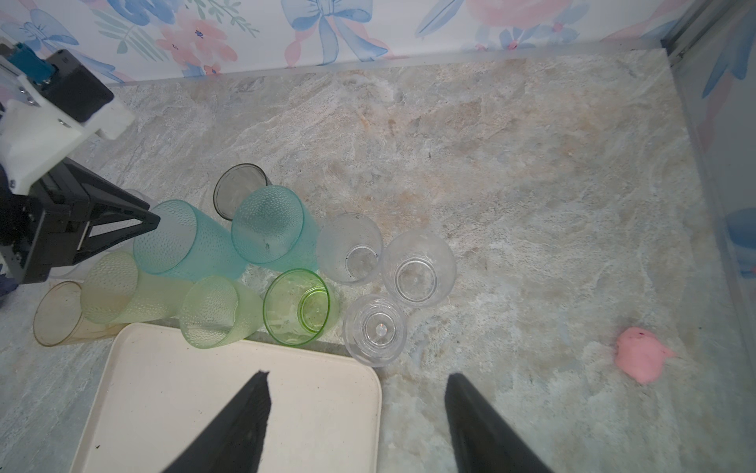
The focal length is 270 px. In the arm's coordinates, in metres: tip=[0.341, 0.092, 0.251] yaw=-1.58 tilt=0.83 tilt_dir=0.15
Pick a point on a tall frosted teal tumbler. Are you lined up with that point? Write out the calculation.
Tall frosted teal tumbler: at (279, 217)
Where the gripper would land if lowered straight down: (391, 353)
Offset right in the picture ≈ -0.107 m
Offset up in the picture ≈ 0.131 m
Picture right, in the arm's axes = (cos(yaw), sin(yaw)) = (cos(-1.58), sin(-1.58)) = (-0.009, -1.000)
Picture up, in the arm's axes = (-sin(yaw), cos(yaw)) = (1.000, -0.009)
Move = offset right × picture right + offset up × picture up = -0.107 × (-0.009, -1.000) + 0.131 × (1.000, -0.009) = (0.132, 0.106) m
New position = tip + move = (0.341, 0.092) + (0.132, 0.106) = (0.473, 0.198) m
Length of the move = √(0.132² + 0.106²) = 0.169 m
Lined up (within 0.02 m)? 0.169 ≥ 0.02, so no
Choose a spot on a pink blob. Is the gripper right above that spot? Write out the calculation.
Pink blob: at (642, 352)
Where the gripper would land if lowered straight down: (391, 353)
Offset right in the picture ≈ 0.241 m
Offset up in the picture ≈ 0.003 m
Picture right, in the arm's axes = (cos(yaw), sin(yaw)) = (cos(-1.58), sin(-1.58)) = (-0.009, -1.000)
Picture up, in the arm's axes = (-sin(yaw), cos(yaw)) = (1.000, -0.009)
Move = offset right × picture right + offset up × picture up = 0.241 × (-0.009, -1.000) + 0.003 × (1.000, -0.009) = (0.001, -0.241) m
New position = tip + move = (0.341, 0.092) + (0.001, -0.241) = (0.342, -0.149) m
Length of the move = √(0.001² + (-0.241)²) = 0.241 m
Lined up (within 0.02 m)? 0.241 ≥ 0.02, so no
